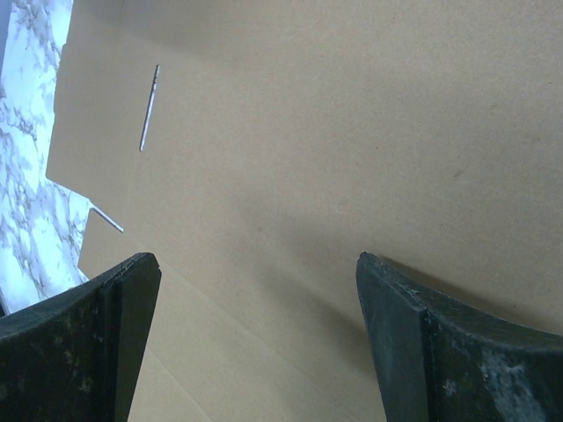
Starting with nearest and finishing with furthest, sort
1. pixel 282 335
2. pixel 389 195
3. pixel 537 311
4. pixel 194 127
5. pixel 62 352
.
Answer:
pixel 62 352, pixel 537 311, pixel 389 195, pixel 282 335, pixel 194 127

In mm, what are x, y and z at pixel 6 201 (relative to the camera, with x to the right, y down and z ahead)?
(-358, -12, 481)

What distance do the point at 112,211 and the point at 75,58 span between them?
0.163m

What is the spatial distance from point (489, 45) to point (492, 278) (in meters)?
0.078

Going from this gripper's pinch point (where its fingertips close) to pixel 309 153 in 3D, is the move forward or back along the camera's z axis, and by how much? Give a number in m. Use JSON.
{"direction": "forward", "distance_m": 0.026}

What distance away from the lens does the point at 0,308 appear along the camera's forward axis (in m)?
0.492

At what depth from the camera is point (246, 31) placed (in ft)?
0.666

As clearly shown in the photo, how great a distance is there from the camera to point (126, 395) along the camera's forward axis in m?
0.115

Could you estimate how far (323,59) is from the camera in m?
0.171

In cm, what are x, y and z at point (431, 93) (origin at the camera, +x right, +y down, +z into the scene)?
(5.5, -4.3, 14.1)

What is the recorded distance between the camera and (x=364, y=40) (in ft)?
0.520

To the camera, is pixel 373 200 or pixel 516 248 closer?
pixel 516 248

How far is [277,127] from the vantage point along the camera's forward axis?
0.187 metres

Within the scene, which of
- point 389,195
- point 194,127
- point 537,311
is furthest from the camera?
point 194,127

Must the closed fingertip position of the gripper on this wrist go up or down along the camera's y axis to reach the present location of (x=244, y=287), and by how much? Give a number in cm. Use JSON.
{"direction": "down", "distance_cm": 2.0}

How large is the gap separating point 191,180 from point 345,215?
0.107 metres

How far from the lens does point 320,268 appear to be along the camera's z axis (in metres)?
0.169

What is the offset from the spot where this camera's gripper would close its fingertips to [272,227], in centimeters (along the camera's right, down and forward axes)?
(0.5, -1.2, 3.9)

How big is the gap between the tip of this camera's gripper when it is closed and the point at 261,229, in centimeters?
4.5

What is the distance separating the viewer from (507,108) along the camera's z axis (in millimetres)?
125

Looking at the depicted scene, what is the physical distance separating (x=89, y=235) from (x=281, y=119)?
22.0cm

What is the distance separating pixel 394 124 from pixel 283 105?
58 millimetres

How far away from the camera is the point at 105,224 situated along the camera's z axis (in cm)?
30.0

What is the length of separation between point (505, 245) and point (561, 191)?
0.074ft

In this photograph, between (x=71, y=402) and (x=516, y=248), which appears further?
(x=516, y=248)

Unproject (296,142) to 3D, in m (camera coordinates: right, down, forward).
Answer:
(0.007, -0.032, 0.180)
